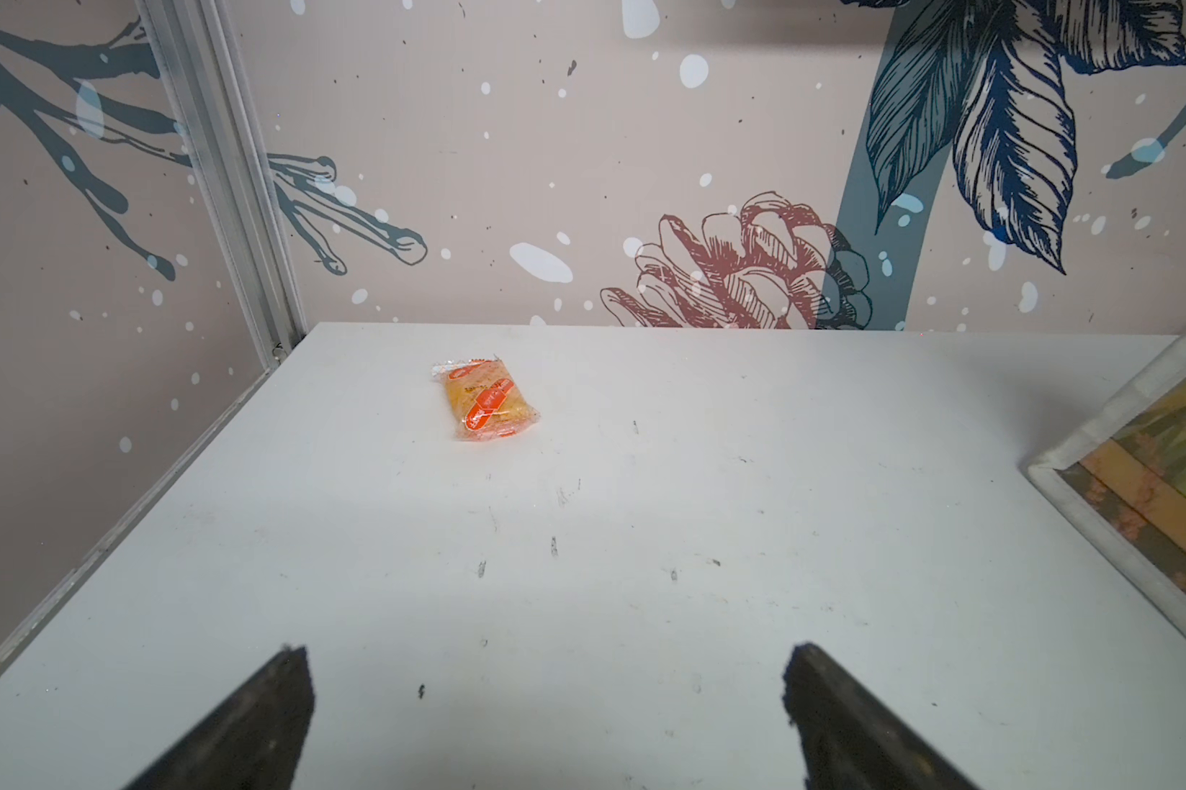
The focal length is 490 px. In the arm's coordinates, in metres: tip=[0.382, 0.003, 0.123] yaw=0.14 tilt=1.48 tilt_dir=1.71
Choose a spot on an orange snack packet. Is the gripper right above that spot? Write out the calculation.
Orange snack packet: at (486, 403)
Spot straight below the gripper: below the picture
Offset right in the picture ≈ -0.036 m
Offset up in the picture ≈ 0.228 m
Picture right, in the arm's axes = (cos(yaw), sin(yaw)) = (cos(0.14), sin(0.14)) = (0.990, 0.140)
Picture up, in the arm's axes = (-sin(yaw), cos(yaw)) = (-0.140, 0.990)
Move = offset right · picture right + offset up · picture up = -0.036 · (0.990, 0.140) + 0.228 · (-0.140, 0.990) = (-0.068, 0.221) m
Target = tip + move = (0.382, 0.003) + (-0.068, 0.221) = (0.314, 0.224) m
Distance to move = √((-0.068)² + 0.221²) = 0.231 m
Lined up (within 0.02 m)? 0.231 ≥ 0.02, so no
